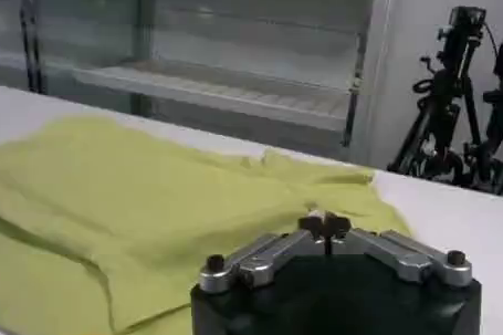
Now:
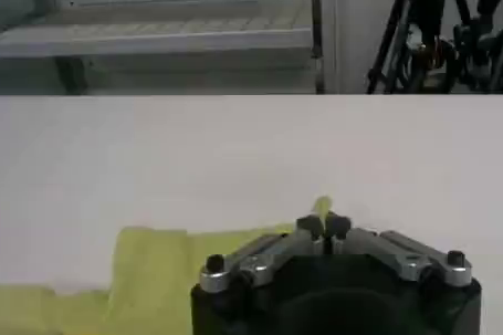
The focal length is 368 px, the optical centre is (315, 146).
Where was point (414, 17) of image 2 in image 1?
[431, 127]
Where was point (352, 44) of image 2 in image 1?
[377, 140]
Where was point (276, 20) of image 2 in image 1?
[319, 105]
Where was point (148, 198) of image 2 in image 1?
[215, 193]
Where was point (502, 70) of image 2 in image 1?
[502, 188]
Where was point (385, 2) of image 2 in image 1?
[411, 112]
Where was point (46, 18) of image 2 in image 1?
[138, 63]
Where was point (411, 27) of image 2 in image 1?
[430, 135]
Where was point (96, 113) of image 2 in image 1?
[183, 138]
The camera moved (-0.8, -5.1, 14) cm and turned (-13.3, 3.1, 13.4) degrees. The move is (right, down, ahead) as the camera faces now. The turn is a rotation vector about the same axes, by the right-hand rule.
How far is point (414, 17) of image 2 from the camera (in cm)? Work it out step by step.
Same point in image 1: (431, 127)
Lens distortion: small
Without the rotation = (431, 127) rotated by (13.3, -3.1, -13.4) degrees = (397, 15)
Disparity in x = 397 - 414 = -17 px
Pixels from centre = 397 - 315 = 82 px
Depth = (focal length · move right - pixels from centre · move ahead) / disparity = (368 · (-0.8) - 82 · 14) / (-17) = (-294.4 - 1148) / (-17) = -1442.4 / (-17) = 84.8 cm
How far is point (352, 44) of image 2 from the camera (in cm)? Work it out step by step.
Same point in image 1: (377, 140)
Lens distortion: small
Without the rotation = (377, 140) rotated by (13.3, -3.1, -13.4) degrees = (345, 41)
Disparity in x = 345 - 352 = -7 px, too small to triangulate
Estimated depth ≈ 128.4 cm
